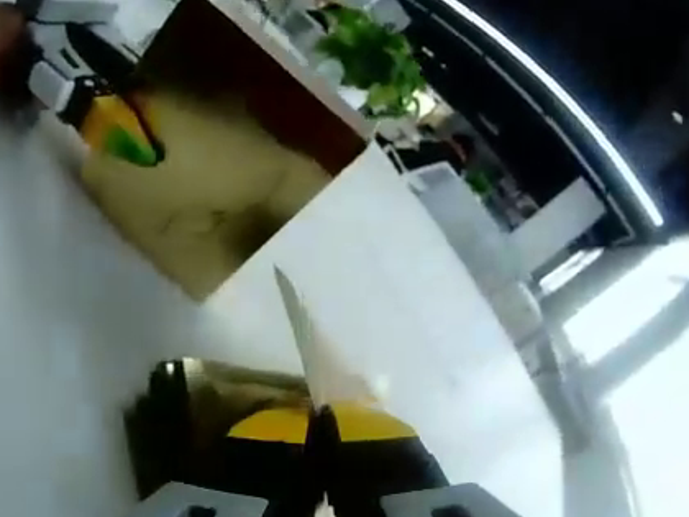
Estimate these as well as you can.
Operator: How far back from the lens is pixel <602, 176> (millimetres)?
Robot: 3844 mm
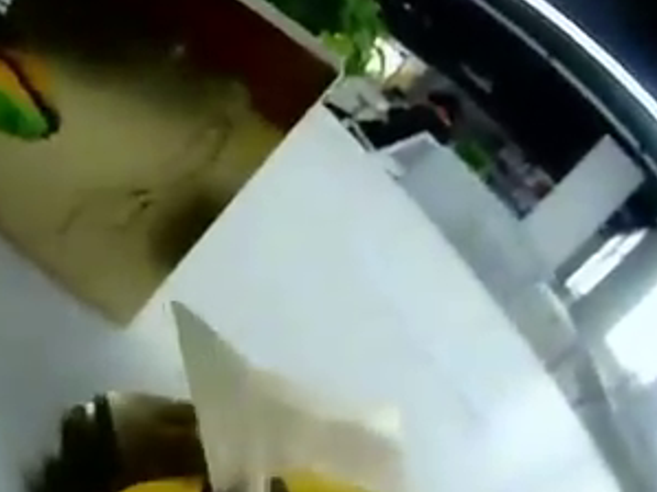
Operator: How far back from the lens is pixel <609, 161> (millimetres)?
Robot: 4610 mm
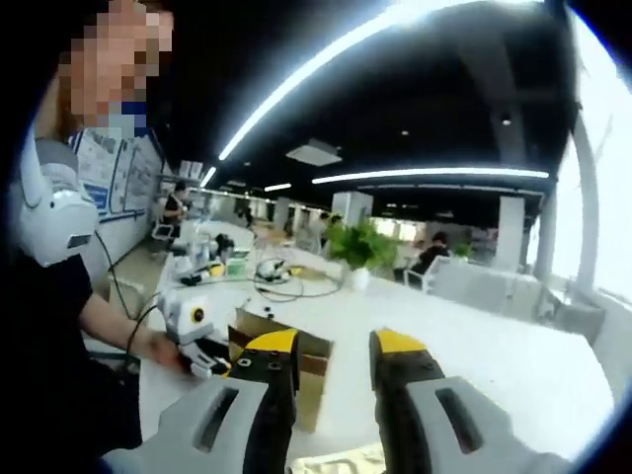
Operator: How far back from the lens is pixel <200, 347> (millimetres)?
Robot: 237 mm
